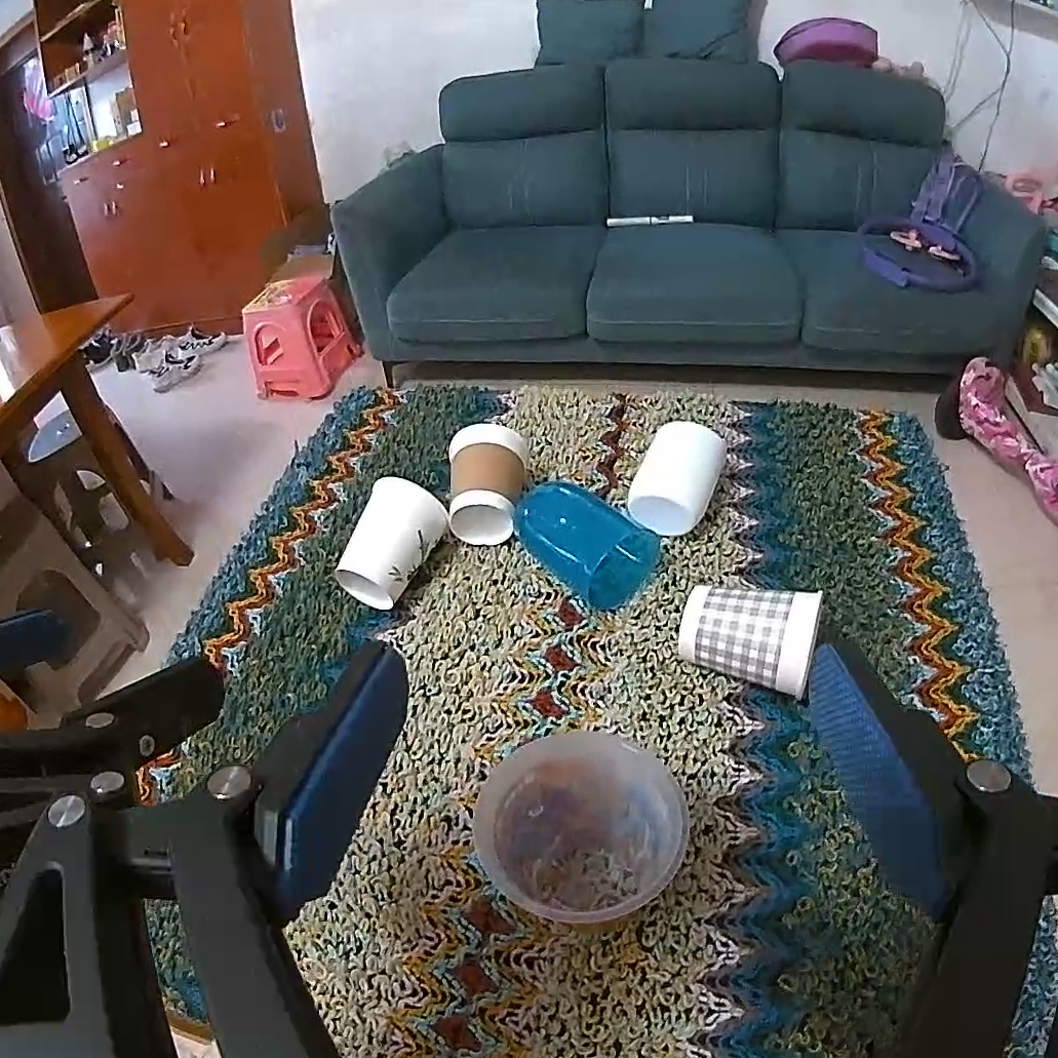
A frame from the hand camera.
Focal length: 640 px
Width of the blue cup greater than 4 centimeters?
Yes
